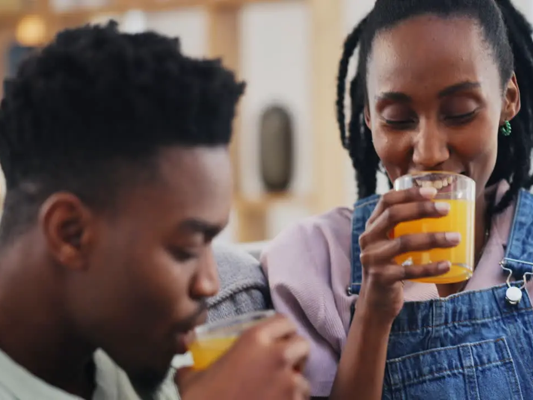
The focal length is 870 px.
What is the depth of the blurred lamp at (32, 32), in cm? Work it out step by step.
Opposite edges: (15, 30), (46, 30)
Real span ≈ 16.4 cm
Span in the image = 46 - 15 = 31 px
Distance from the camera = focal length × real span / span in the image = 870 × 16.4 / 31 = 460.3 cm
